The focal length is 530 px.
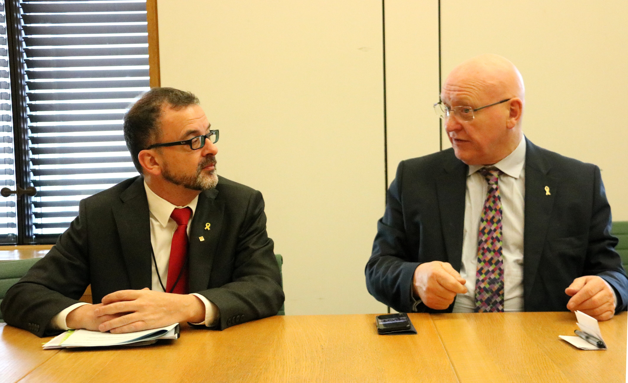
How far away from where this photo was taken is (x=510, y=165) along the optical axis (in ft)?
6.73

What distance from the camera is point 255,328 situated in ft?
5.12

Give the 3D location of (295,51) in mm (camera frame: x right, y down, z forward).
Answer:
(-109, -825, 3105)

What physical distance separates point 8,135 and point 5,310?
6.97 feet

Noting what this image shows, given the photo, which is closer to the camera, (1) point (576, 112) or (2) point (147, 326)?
(2) point (147, 326)

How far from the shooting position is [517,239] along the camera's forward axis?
1977mm

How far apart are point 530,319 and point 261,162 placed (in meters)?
1.92

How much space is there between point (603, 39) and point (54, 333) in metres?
3.19

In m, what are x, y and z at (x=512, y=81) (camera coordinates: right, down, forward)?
(0.76, -0.43, 2.03)

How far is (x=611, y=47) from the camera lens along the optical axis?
10.2ft

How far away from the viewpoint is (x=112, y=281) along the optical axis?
187 centimetres

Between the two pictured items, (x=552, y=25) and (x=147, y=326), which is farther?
(x=552, y=25)

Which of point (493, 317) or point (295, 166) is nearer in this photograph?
point (493, 317)

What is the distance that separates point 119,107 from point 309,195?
1392mm

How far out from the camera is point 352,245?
10.4 feet

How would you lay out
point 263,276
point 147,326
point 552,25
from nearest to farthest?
point 147,326, point 263,276, point 552,25

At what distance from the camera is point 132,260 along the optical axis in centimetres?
185

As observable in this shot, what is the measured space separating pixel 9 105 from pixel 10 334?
2325 millimetres

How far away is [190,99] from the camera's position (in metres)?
1.97

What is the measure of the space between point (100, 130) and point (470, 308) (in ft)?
8.49

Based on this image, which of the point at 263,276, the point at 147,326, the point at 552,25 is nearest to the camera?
the point at 147,326

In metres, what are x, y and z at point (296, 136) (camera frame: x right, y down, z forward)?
(-0.11, -0.32, 3.13)

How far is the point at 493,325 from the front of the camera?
152 cm
